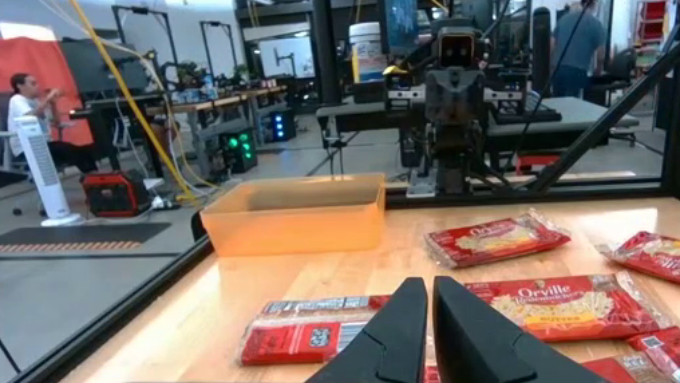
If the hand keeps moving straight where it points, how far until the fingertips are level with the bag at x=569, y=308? Measured along the approach axis, the fingertips are short of the bag at x=569, y=308 by 257 mm.
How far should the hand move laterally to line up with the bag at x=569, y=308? With respect to the gripper tips, the lateral displacement of the bag at x=569, y=308 is 153 mm right.
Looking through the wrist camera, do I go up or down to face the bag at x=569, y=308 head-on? In the wrist camera image, pointing straight at the bag at x=569, y=308 requires the gripper to move down.
